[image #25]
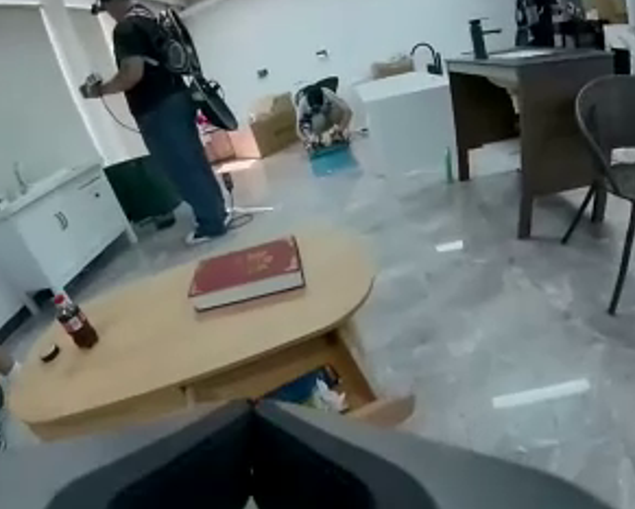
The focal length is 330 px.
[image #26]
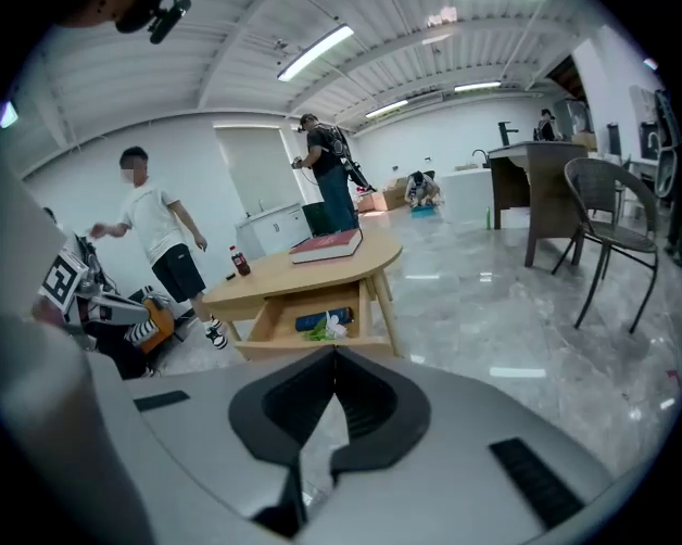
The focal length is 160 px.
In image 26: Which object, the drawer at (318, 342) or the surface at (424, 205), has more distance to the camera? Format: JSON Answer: {"estimate": "surface at (424, 205)"}
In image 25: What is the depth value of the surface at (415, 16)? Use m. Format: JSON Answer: {"estimate_m": 4.23}
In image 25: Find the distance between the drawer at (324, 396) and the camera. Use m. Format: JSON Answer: {"estimate_m": 0.58}
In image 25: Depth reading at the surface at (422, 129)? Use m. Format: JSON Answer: {"estimate_m": 2.26}
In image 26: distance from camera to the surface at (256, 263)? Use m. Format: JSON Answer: {"estimate_m": 0.95}
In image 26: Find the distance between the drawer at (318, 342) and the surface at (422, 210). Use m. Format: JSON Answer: {"estimate_m": 3.07}
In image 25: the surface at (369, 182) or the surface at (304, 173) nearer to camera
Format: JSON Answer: {"estimate": "surface at (369, 182)"}
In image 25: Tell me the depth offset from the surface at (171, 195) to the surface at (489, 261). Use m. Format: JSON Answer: {"estimate_m": -1.52}
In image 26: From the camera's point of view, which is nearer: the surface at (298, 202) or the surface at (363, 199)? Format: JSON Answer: {"estimate": "surface at (298, 202)"}
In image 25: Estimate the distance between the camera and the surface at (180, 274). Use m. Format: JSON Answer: {"estimate_m": 0.94}
